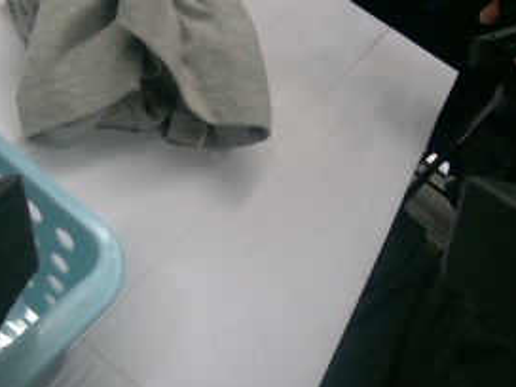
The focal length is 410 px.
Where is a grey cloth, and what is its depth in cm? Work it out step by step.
Pixel: (137, 63)
Endpoints: (23, 73), (264, 73)
Apparent size = 264 - 23 = 241 px
Physical size ≈ 13.9 cm
Depth = focal length × physical size / apparent size = 410 × 13.9 / 241 = 23.6 cm
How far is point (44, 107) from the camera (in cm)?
21.5
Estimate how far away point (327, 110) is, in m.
0.374
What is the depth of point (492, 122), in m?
0.993
